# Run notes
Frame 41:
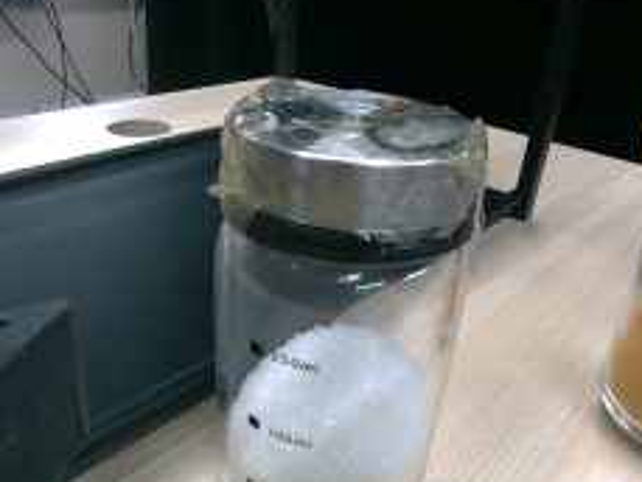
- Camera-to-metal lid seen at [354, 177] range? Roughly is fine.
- roughly 110 mm
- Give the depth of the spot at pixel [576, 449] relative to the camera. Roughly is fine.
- roughly 190 mm
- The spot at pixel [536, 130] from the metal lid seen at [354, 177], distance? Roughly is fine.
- roughly 273 mm
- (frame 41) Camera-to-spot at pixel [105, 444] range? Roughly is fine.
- roughly 171 mm
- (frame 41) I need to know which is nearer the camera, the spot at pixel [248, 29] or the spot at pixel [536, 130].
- the spot at pixel [536, 130]
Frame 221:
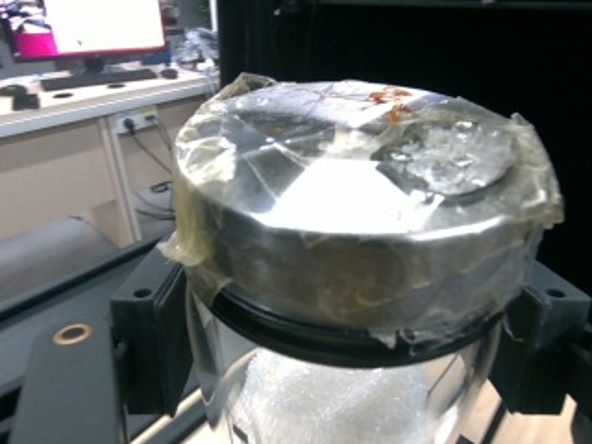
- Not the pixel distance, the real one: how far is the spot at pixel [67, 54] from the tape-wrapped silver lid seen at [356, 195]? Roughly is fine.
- roughly 1971 mm
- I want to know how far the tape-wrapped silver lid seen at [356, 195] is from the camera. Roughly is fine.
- roughly 59 mm
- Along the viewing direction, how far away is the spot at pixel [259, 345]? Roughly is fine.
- roughly 65 mm
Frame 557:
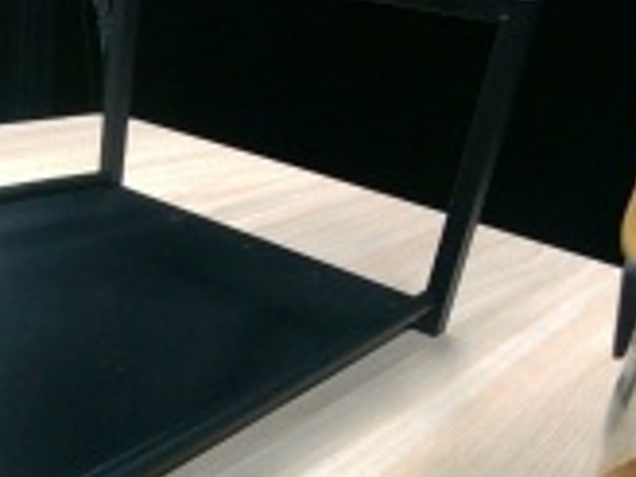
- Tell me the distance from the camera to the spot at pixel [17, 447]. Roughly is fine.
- roughly 224 mm
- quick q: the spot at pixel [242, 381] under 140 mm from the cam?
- no
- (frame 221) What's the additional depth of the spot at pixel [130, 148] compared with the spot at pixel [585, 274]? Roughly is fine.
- roughly 602 mm
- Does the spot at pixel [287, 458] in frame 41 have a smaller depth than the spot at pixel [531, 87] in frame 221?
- yes
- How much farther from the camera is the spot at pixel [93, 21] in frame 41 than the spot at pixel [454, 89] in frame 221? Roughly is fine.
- 571 mm
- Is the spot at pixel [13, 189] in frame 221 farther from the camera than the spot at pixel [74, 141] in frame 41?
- yes
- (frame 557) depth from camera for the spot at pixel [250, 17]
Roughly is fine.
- roughly 1326 mm
